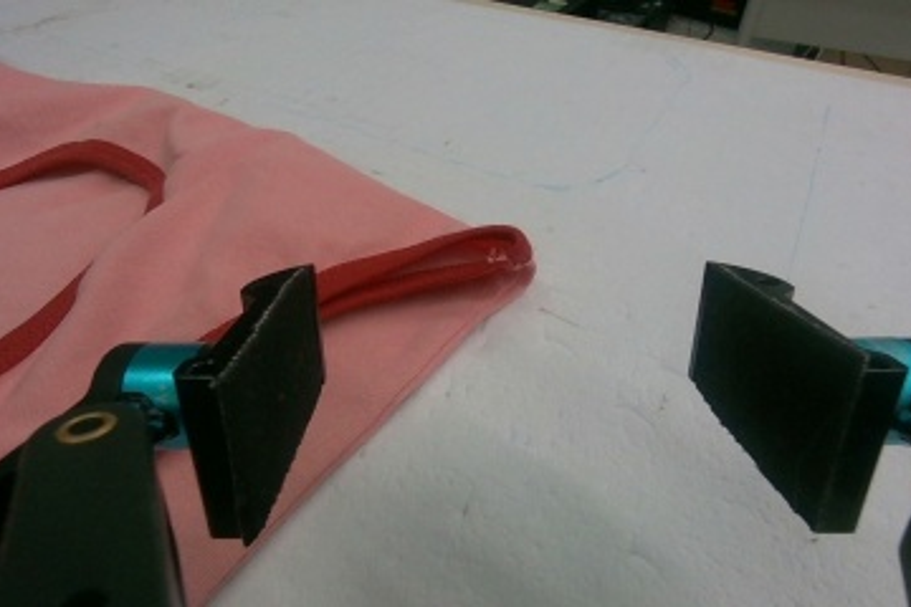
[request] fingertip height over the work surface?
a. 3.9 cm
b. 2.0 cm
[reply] a
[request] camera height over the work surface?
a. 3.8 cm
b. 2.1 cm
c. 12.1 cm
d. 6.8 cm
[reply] c
